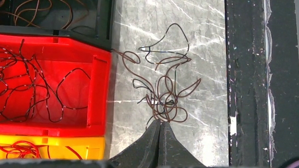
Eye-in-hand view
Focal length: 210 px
Input: what's the side-to-side gap from the fingers to the red bin at (101, 93)
Give it in cm.
Output: 9.2 cm to the left
Input: Looking at the image, is the yellow bin at (50, 144) situated on the gripper's left or right?
Output: left
Input: How much more must the gripper move forward for its fingers to be level with the yellow bin at (50, 144)? Give it in cm.
Output: 3.6 cm
Input: How much more forward travel do the fingers need to be level with the red bin at (101, 93)? Give it in cm.
Output: 11.4 cm
